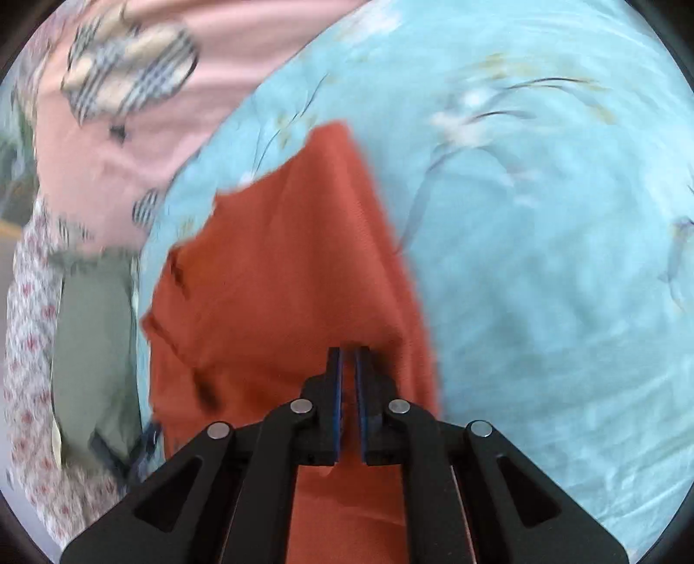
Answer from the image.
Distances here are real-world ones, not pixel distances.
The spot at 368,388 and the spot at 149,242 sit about 57 centimeters from each other.
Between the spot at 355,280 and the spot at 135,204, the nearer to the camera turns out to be the spot at 355,280.
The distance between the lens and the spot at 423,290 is 11 centimeters.
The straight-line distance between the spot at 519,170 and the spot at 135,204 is 57 centimeters.
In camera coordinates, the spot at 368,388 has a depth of 9 centimeters.
